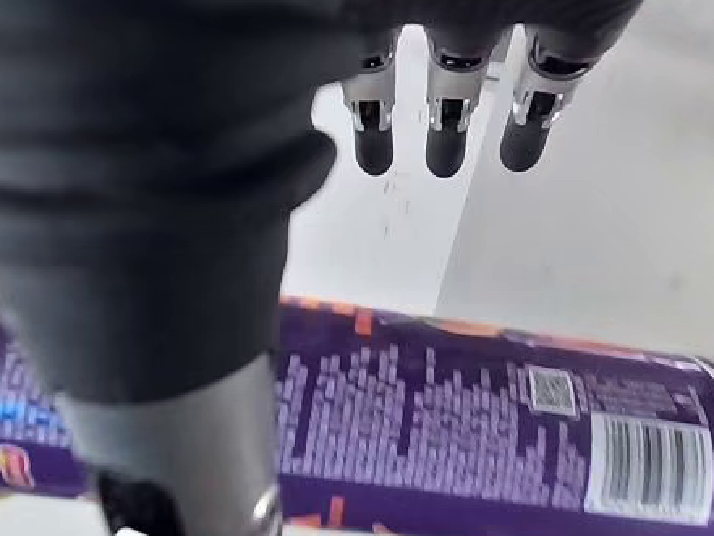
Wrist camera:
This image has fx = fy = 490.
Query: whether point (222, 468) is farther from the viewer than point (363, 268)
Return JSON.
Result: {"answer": false}
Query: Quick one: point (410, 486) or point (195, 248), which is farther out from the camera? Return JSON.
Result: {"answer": "point (410, 486)"}
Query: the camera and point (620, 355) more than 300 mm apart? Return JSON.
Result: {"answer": false}
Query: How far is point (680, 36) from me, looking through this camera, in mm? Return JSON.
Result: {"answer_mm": 214}
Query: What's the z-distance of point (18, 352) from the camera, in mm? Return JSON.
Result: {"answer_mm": 122}
